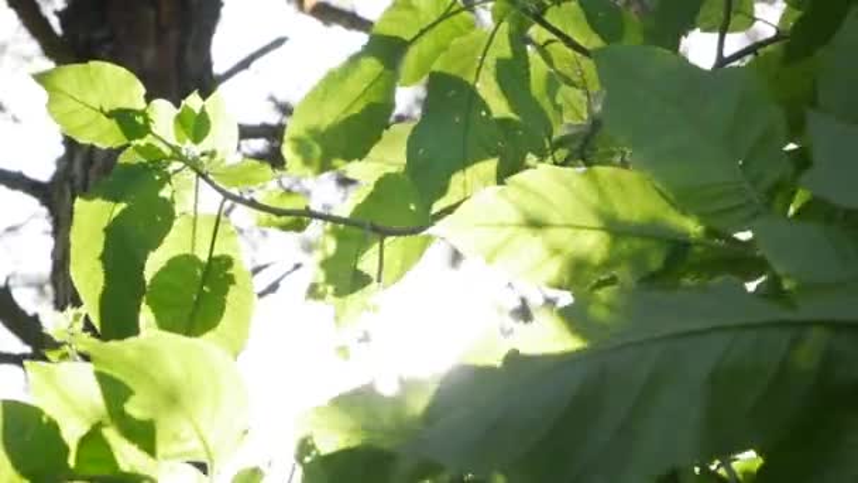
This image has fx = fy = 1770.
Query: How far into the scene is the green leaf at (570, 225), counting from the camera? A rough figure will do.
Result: Roughly 66 cm.
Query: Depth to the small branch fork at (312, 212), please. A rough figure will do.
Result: Maybe 90 cm.
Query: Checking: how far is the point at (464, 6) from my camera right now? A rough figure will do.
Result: 93 cm or so.
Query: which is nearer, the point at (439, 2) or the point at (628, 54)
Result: It's the point at (628, 54).
